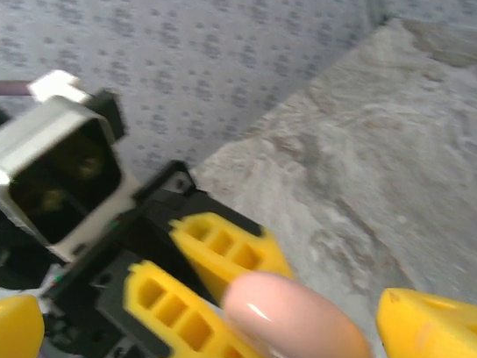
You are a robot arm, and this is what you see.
> Side offset from my fingertips to the pale pink earbud at (308, 338)?
2.6 centimetres to the right
> Let me know the depth of the pale pink earbud at (308, 338).
8.9 centimetres
